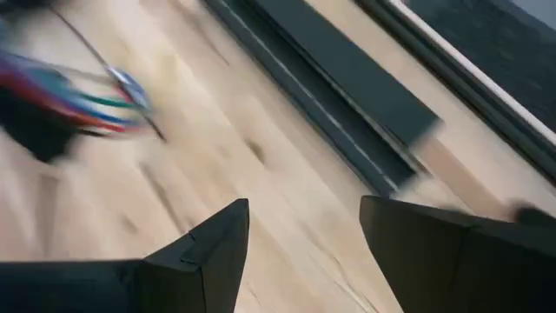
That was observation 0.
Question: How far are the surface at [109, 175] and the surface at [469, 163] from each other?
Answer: 448 mm

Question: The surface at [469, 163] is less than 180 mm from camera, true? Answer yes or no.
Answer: No

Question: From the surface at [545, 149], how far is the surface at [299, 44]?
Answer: 297 mm

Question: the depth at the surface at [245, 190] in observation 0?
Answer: 345 mm

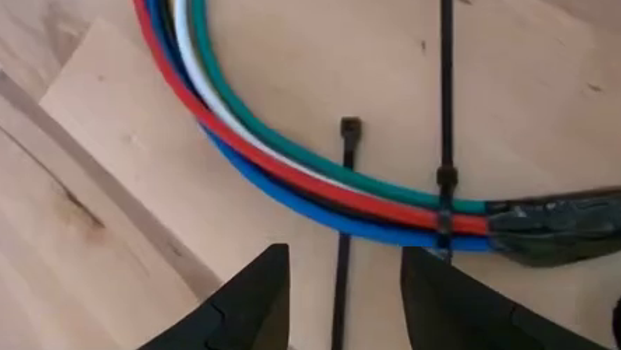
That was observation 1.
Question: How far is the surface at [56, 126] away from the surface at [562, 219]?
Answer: 190 mm

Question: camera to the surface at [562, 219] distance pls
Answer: 120 mm

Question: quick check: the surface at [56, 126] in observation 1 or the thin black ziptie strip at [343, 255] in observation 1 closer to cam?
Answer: The thin black ziptie strip at [343, 255] in observation 1

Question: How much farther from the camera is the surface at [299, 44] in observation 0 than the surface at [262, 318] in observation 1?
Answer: 304 mm

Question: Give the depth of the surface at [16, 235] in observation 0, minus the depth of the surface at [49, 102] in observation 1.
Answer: 190 mm

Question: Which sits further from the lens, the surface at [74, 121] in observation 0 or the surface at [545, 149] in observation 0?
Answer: The surface at [74, 121] in observation 0

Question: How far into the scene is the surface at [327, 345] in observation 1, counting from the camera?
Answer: 141 mm

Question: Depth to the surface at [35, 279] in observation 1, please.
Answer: 180 mm

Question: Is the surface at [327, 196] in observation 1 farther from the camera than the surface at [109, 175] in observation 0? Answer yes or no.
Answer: No

